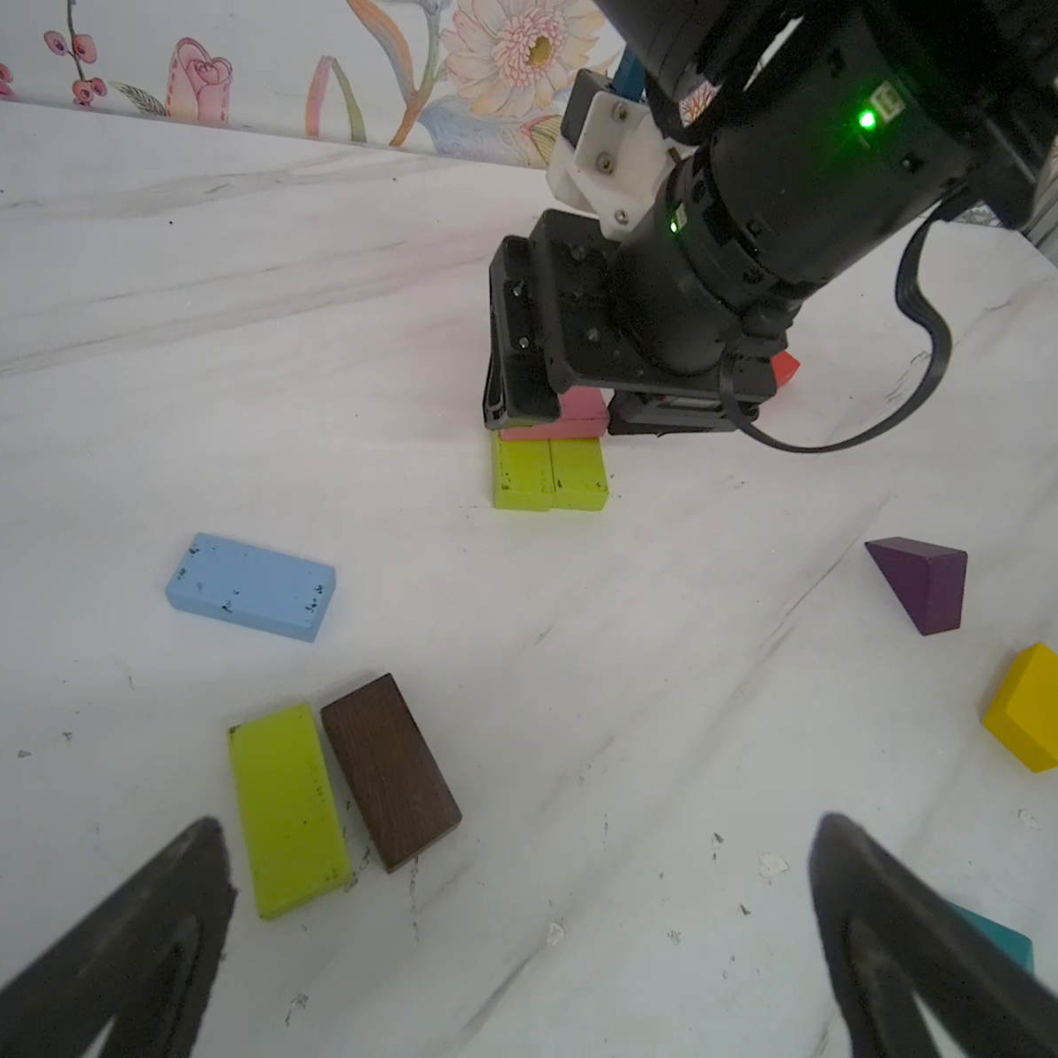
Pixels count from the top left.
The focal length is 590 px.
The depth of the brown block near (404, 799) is 21.5 cm.
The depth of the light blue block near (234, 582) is 24.8 cm.
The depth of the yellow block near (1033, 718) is 29.1 cm.
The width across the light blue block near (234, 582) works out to 3.1 cm.
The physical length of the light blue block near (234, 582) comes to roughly 6.3 cm.
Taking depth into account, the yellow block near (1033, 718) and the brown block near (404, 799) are 30.4 cm apart.
